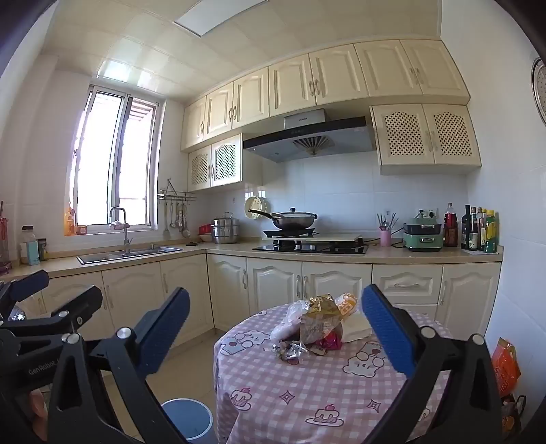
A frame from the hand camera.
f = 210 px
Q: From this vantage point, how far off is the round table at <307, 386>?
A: 11.3 in
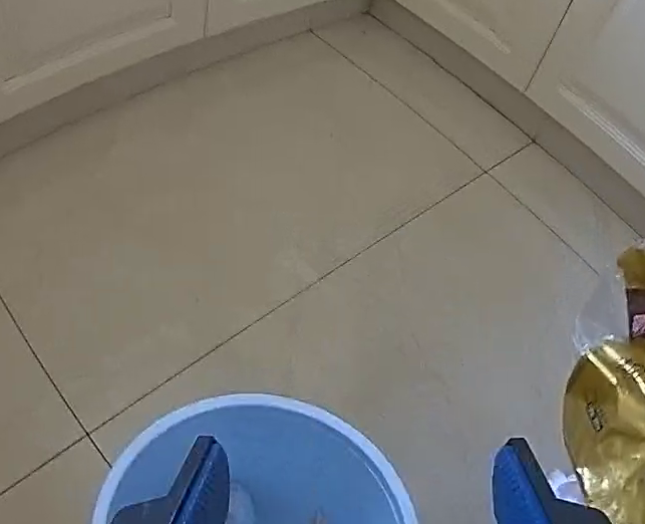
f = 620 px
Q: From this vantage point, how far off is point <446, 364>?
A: 32.5 in
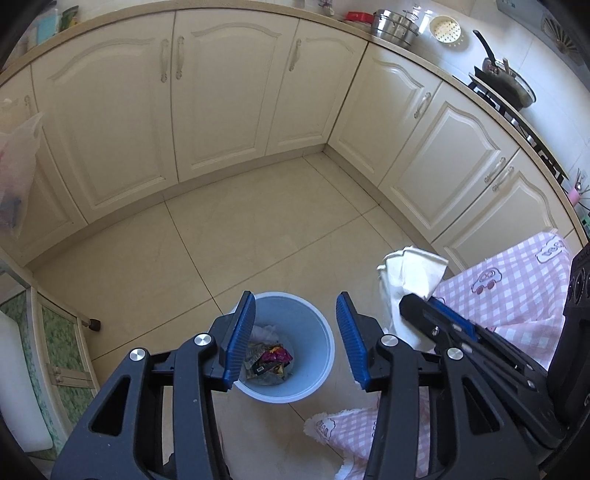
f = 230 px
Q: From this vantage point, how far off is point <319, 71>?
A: 30.1 in
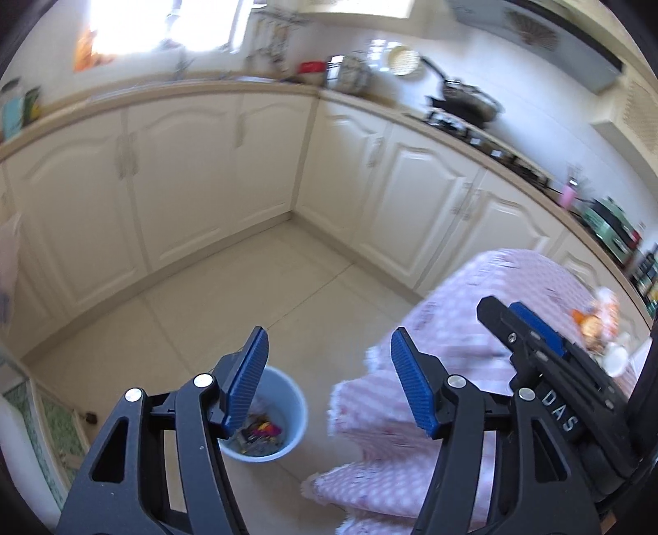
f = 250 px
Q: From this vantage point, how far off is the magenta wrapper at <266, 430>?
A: 23.8 in
